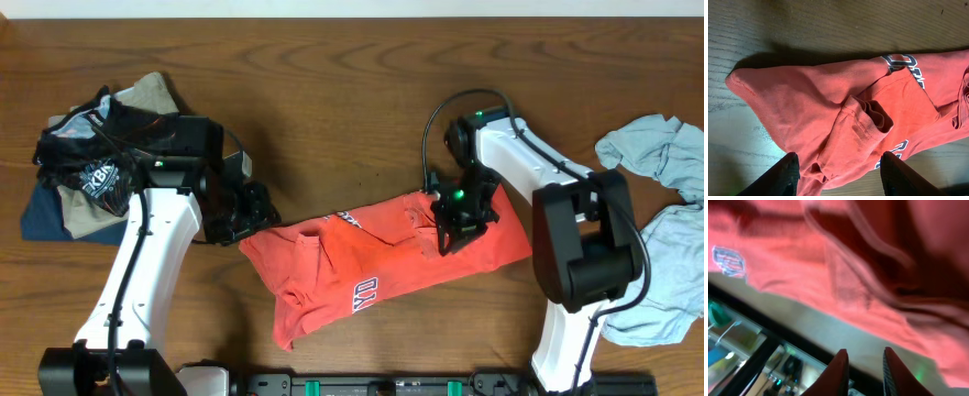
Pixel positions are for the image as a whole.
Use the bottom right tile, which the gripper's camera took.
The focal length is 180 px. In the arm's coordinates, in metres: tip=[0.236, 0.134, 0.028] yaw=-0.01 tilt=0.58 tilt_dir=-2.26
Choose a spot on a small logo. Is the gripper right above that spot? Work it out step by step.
Small logo: pixel (727, 260)
Spot straight below the gripper: (884, 315)
Error right in the image ≈ -0.147 m
Error up in the image ≈ -0.001 m
Image right, in the arm's axes = (cos(yaw), sin(yaw)) = (cos(-0.01), sin(-0.01)) = (1.000, -0.010)
Image up, in the arm's axes = (-sin(yaw), cos(yaw)) = (0.010, 1.000)
Move = error right × image right + error up × image up = -0.147 × (1.000, -0.010) + (-0.001) × (0.010, 1.000) = (-0.147, 0.000) m
Target = tip + move = (0.236, 0.134) + (-0.147, 0.000) = (0.089, 0.134) m
Distance to move = √((-0.147)² + 0.000²) = 0.147 m
Lined up (within 0.02 m)? 0.147 ≥ 0.02, so no
